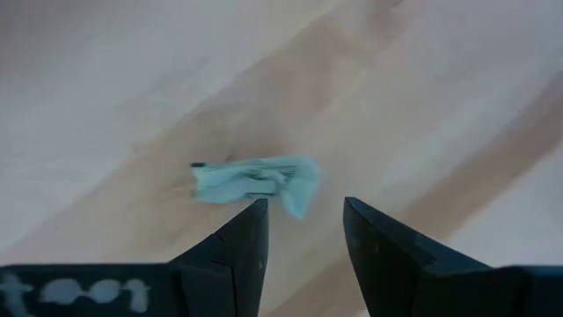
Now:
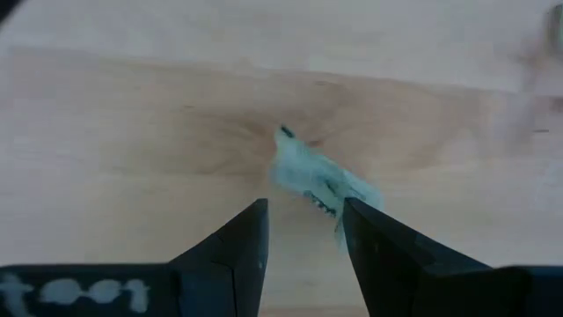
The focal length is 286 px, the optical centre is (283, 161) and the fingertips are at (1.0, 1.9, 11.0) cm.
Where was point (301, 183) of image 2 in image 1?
[232, 190]
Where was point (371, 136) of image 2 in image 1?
[271, 118]
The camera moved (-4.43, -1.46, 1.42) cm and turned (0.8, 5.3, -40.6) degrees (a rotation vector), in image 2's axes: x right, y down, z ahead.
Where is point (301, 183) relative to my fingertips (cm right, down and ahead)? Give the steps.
In image 1: (232, 190)
Lens distortion: small
With the camera's turn undone = (232, 190) rotated by (-0.8, -5.3, 40.6) degrees = (198, 144)
Disparity in x = 198 − 301 = -103 px
Pixels from centre = 198 − 283 = -85 px
Depth = (focal length × move right − pixels from centre × move ahead) / disparity = (286 × (-4.43) − (-85) × 1.42) / (-103) = (-1266.98 − (-120.7)) / (-103) = -1146.28 / (-103) = 11.1 cm
Right of the camera = (x − centre x) × depth / focal length = (301 − 283) × 11.1 / 286 = 0.7 cm
Down from the camera = (y − centre y) × depth / focal length = (183 − 161) × 11.1 / 286 = 0.9 cm
Offset = (right, down, depth) − fingertips = (0.7, 0.9, 11.1) − (1.0, 1.9, 11.0) = (-0.3, -1.0, 0.1) cm
Between the fingers? maybe
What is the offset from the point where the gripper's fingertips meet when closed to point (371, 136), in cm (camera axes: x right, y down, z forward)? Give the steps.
In image 1: (271, 118)
Lens distortion: small
With the camera's turn undone = (271, 118) rotated by (-0.8, -5.3, 40.6) degrees = (276, 115)
Disparity in x = 276 − 371 = -95 px
Pixels from centre = 276 − 283 = -7 px
Depth = (focal length × move right − pixels from centre × move ahead) / disparity = (286 × (-4.43) − (-7) × 1.42) / (-95) = (-1266.98 − (-9.94)) / (-95) = -1257.04 / (-95) = 13.2 cm
Right of the camera = (x − centre x) × depth / focal length = (371 − 283) × 13.2 / 286 = 4.1 cm
Down from the camera = (y − centre y) × depth / focal length = (136 − 161) × 13.2 / 286 = -1.2 cm
Offset = (right, down, depth) − fingertips = (4.1, -1.2, 13.2) − (1.0, 1.9, 11.0) = (3.1, -3.1, 2.2) cm
Between the fingers? no
